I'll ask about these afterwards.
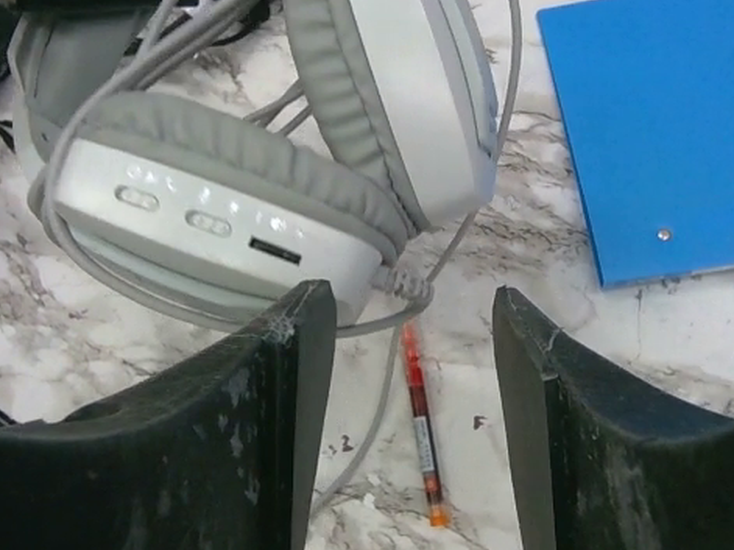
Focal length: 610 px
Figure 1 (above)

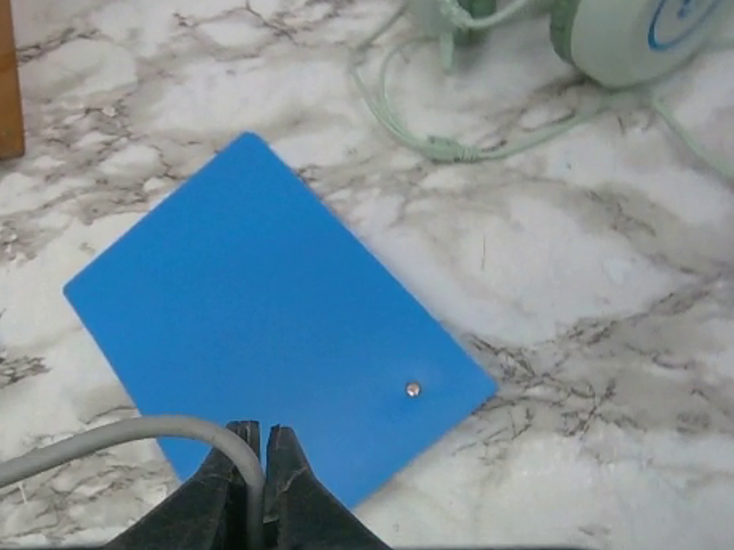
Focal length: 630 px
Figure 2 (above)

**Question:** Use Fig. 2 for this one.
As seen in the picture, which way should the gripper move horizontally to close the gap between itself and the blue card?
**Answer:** left

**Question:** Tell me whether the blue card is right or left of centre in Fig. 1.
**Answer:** right

